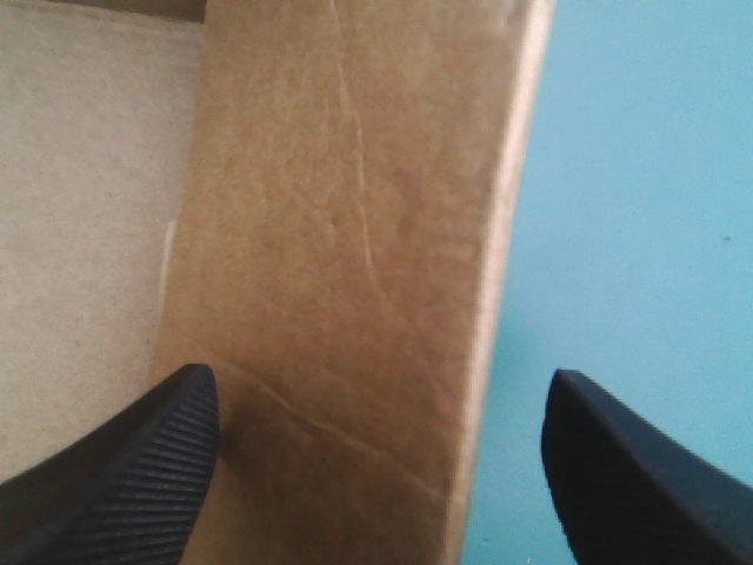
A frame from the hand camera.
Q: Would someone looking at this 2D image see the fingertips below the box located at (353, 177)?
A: Yes.
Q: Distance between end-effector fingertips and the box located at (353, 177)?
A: The gap is 5.0 centimeters.
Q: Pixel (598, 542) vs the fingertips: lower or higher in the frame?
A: In the frame, pixel (598, 542) appears lower than the fingertips.
